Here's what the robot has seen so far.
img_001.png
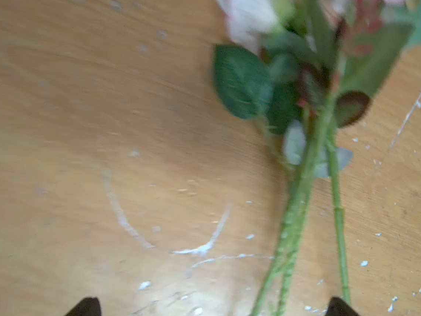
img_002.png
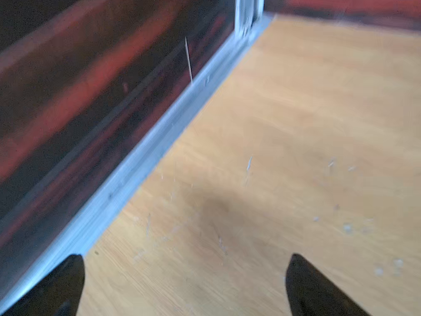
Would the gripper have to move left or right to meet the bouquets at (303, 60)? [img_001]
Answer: Going by the photo, right.
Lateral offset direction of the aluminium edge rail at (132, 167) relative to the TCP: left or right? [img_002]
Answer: Pretty sure it's left.
